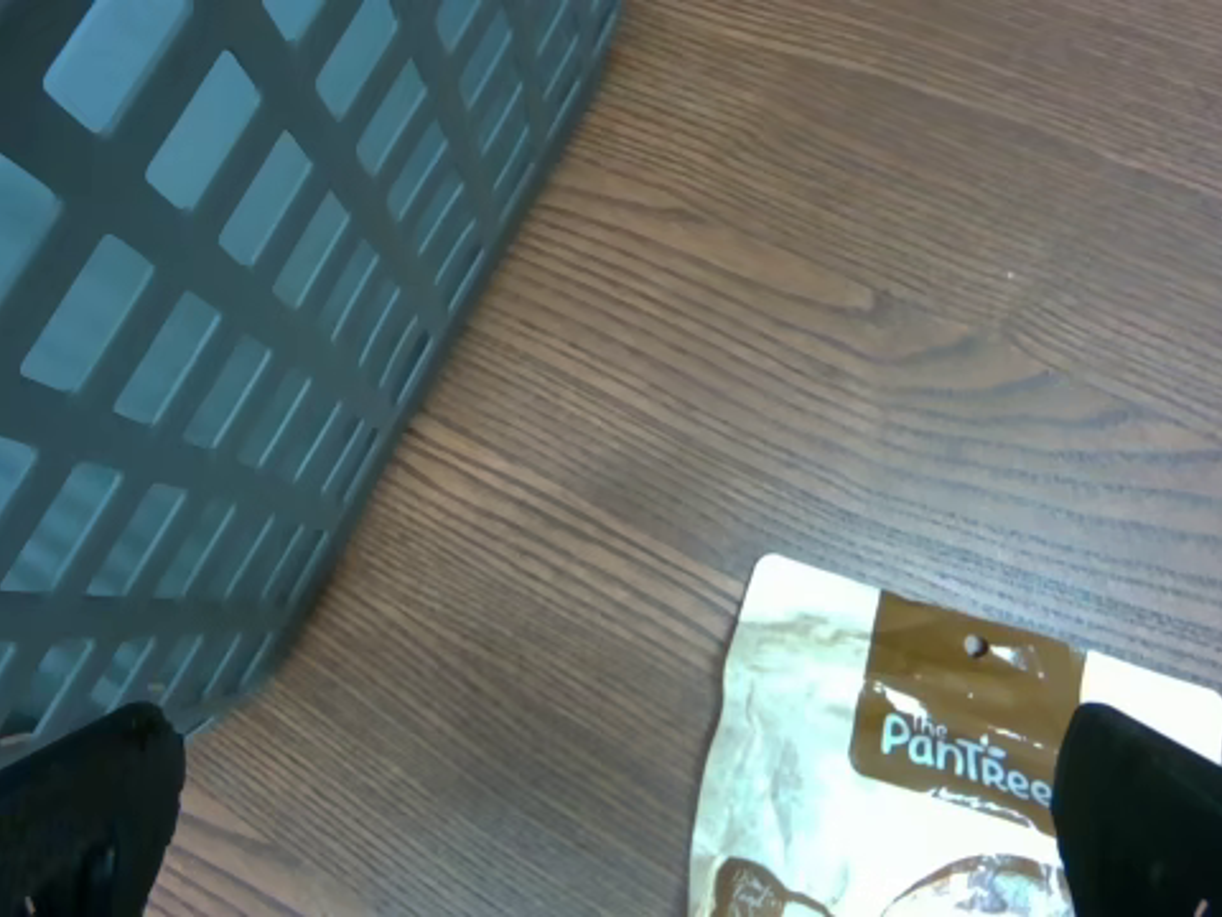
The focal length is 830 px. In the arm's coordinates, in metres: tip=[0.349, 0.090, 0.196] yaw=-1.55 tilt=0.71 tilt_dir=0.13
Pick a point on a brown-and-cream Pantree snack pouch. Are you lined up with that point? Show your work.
Brown-and-cream Pantree snack pouch: pixel (902, 701)
Spot straight below the gripper: (656, 700)
Offset right in the picture ≈ 0.079 m
Offset up in the picture ≈ 0.000 m
Picture right, in the arm's axes = (cos(yaw), sin(yaw)) = (cos(-1.55), sin(-1.55)) = (0.021, -1.000)
Picture up, in the arm's axes = (-sin(yaw), cos(yaw)) = (1.000, 0.021)
Move = offset right × picture right + offset up × picture up = 0.079 × (0.021, -1.000) + 0.000 × (1.000, 0.021) = (0.002, -0.079) m
New position = tip + move = (0.349, 0.090) + (0.002, -0.079) = (0.351, 0.011) m
Length of the move = √(0.002² + (-0.079)²) = 0.079 m
Lined up (within 0.02 m)? 0.079 ≥ 0.02, so no
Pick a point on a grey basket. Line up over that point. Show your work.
Grey basket: pixel (156, 207)
Spot straight below the gripper: (656, 700)
Offset right in the picture ≈ -0.077 m
Offset up in the picture ≈ 0.085 m
Picture right, in the arm's axes = (cos(yaw), sin(yaw)) = (cos(-1.55), sin(-1.55)) = (0.021, -1.000)
Picture up, in the arm's axes = (-sin(yaw), cos(yaw)) = (1.000, 0.021)
Move = offset right × picture right + offset up × picture up = -0.077 × (0.021, -1.000) + 0.085 × (1.000, 0.021) = (0.083, 0.079) m
New position = tip + move = (0.349, 0.090) + (0.083, 0.079) = (0.432, 0.169) m
Length of the move = √(0.083² + 0.079²) = 0.115 m
Already lined up (within 0.02 m)? 0.115 ≥ 0.02, so no
